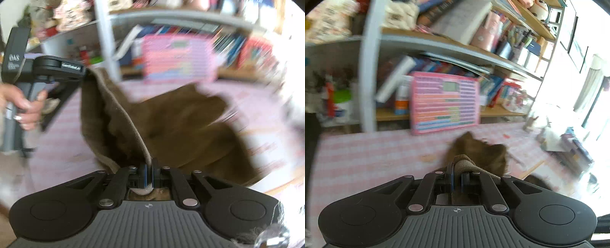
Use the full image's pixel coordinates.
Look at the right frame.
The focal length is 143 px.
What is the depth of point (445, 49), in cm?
42.4
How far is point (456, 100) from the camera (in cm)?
48.6
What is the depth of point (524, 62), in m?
0.631
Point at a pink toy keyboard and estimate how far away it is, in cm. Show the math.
Position in the image: (445, 102)
Edges: (444, 73), (444, 130)
Size in the image = 130 - 73 = 57 px
Actual size ~ 19.2 cm
Depth = focal length * actual size / size in the image = 143 * 19.2 / 57 = 48.2 cm
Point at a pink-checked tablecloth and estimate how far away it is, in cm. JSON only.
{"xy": [372, 153], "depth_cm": 31.6}
